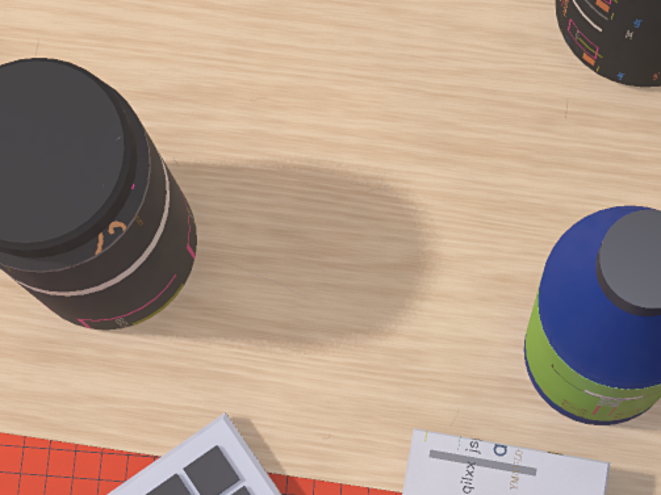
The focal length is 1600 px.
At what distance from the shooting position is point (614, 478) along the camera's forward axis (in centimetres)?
62.3

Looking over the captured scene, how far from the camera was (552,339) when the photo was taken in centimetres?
52.9

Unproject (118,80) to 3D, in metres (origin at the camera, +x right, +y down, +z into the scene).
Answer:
(-0.089, -0.071, 0.675)

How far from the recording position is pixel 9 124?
529 millimetres

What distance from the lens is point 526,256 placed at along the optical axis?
64.6 cm

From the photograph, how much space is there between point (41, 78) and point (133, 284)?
95 mm

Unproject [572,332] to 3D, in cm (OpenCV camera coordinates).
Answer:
(7.7, 2.7, 51.5)

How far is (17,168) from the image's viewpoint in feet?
1.723

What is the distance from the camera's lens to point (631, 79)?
646 mm

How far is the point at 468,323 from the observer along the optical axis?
641 millimetres

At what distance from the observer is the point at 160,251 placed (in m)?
0.591
